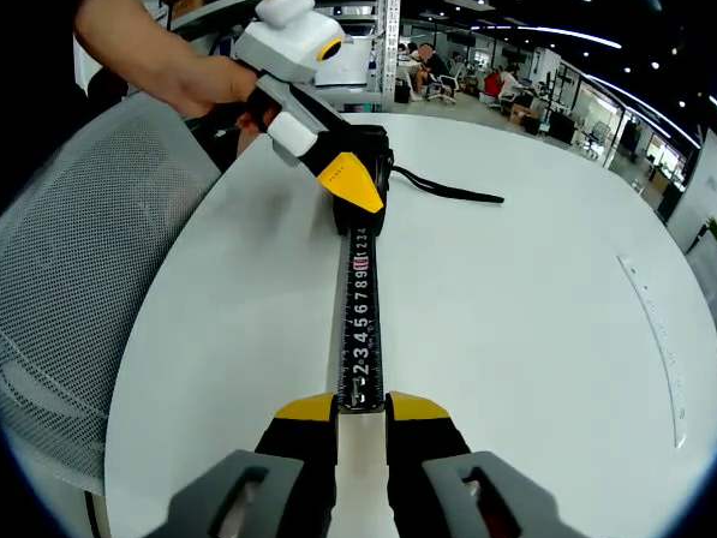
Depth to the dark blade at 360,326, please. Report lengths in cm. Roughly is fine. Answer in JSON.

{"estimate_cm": 15}

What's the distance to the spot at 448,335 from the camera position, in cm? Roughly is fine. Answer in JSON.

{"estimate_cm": 16}

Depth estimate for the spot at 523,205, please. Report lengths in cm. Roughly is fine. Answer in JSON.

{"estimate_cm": 27}

